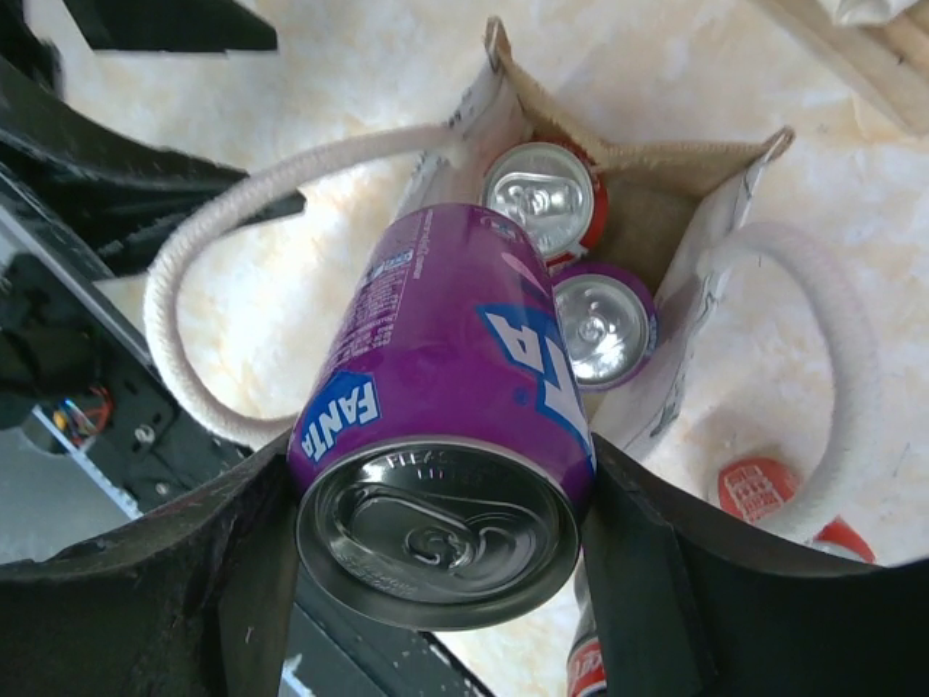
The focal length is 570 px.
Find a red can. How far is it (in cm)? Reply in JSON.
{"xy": [543, 185], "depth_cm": 26.5}
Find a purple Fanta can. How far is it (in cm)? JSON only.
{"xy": [440, 453], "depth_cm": 9.5}
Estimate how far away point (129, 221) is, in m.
0.200
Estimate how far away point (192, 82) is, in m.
0.424
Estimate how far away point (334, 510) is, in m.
0.102
